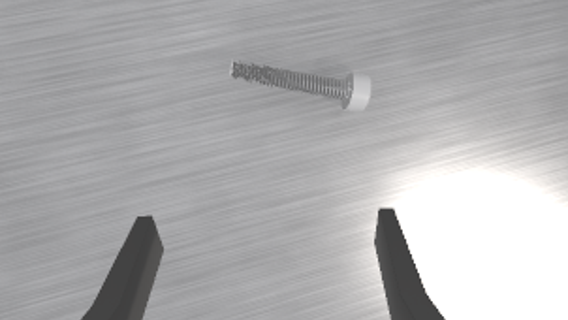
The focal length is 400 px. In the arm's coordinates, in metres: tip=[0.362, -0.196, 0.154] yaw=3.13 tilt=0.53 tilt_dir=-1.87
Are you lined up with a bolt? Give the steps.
Bolt: at (347, 91)
Where the gripper would land: (251, 173)
Gap right in the picture ≈ 0.049 m
Gap up in the picture ≈ 0.041 m
Picture right, in the arm's axes = (cos(yaw), sin(yaw)) = (cos(3.13), sin(3.13)) = (-1.000, 0.012)
Picture up, in the arm's axes = (-sin(yaw), cos(yaw)) = (-0.012, -1.000)
Move = gap right * picture right + gap up * picture up = 0.049 * (-1.000, 0.012) + 0.041 * (-0.012, -1.000) = (-0.049, -0.040) m
Goal = tip + move = (0.362, -0.196) + (-0.049, -0.040) = (0.313, -0.236) m
Distance to move = sqrt((-0.049)^2 + (-0.040)^2) = 0.063 m
Lined up (within 0.02 m)? 0.063 >= 0.02, so no
